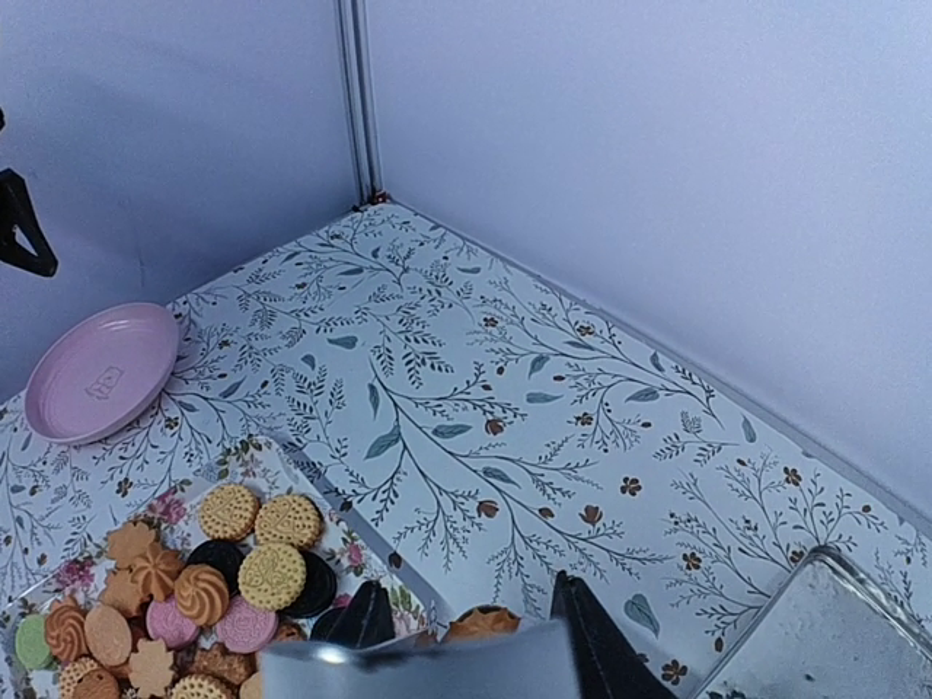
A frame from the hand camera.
Choose right or left: which side of the floral tray at (257,465) is the gripper on in the image?
A. right B. left
-> A. right
In camera terms, the target is the floral tray at (257,465): what left/right, up/down and forward/back move should the tan cookie at (227,510) make to get there?
A. right by 7 millimeters, down by 24 millimeters, forward by 44 millimeters B. right by 7 millimeters, up by 24 millimeters, forward by 44 millimeters
-> B. right by 7 millimeters, up by 24 millimeters, forward by 44 millimeters
